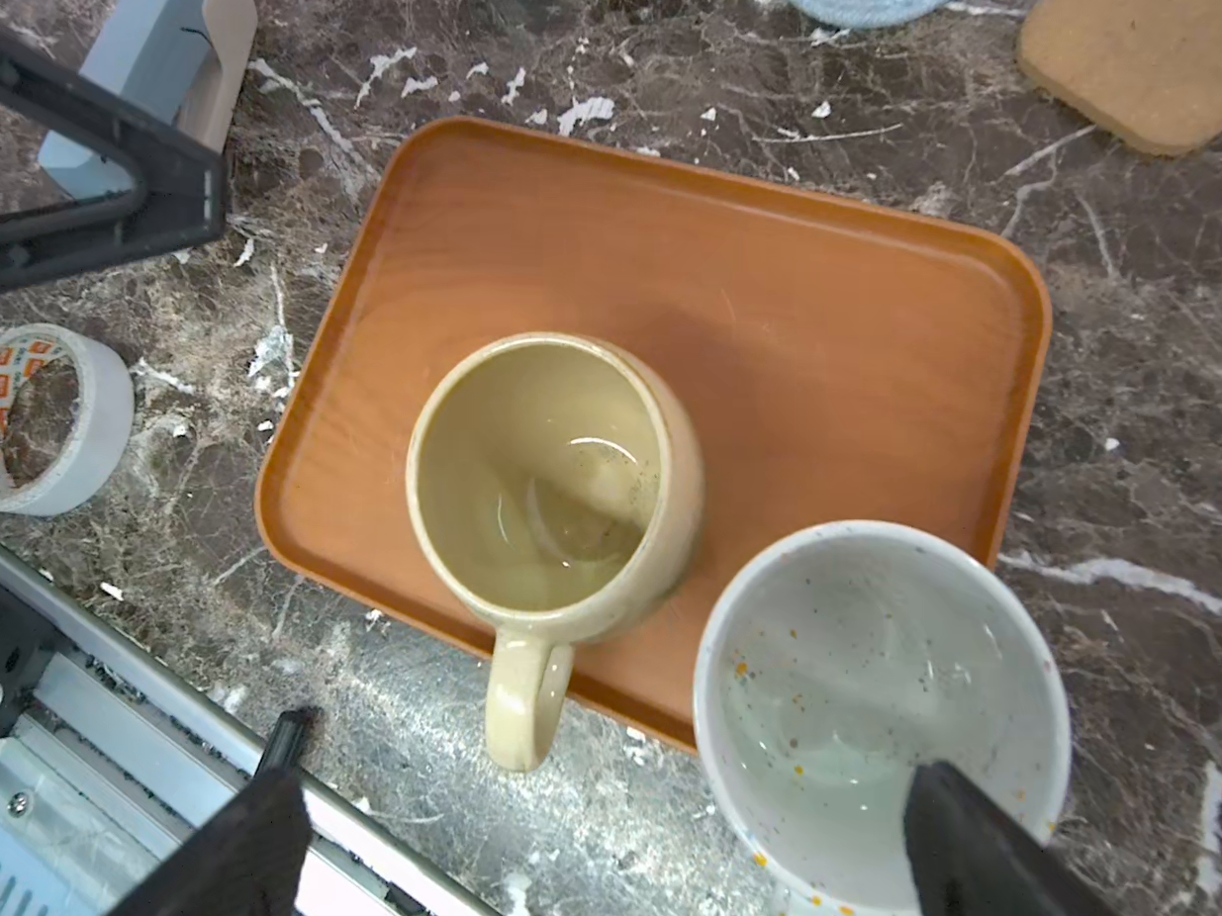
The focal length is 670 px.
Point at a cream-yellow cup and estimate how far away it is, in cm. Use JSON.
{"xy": [557, 469], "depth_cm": 27.7}
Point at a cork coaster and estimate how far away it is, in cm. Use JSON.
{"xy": [1190, 20], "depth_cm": 28.1}
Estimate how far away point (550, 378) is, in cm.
22.9
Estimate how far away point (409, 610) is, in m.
0.291
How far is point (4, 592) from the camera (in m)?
0.337
